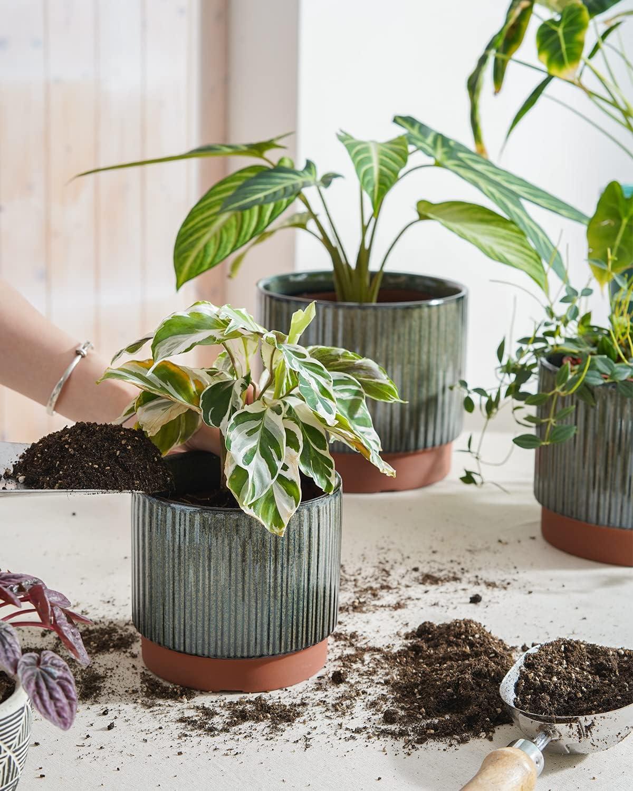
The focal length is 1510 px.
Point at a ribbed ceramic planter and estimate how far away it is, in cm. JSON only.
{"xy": [232, 588], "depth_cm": 103.0}
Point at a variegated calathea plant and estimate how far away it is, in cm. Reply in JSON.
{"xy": [261, 406], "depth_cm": 102.6}
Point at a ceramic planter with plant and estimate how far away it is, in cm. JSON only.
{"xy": [365, 282], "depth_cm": 152.9}
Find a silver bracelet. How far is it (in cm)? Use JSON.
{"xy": [66, 375], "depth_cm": 126.2}
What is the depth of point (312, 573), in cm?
104.9
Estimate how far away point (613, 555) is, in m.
1.308
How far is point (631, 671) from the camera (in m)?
1.044
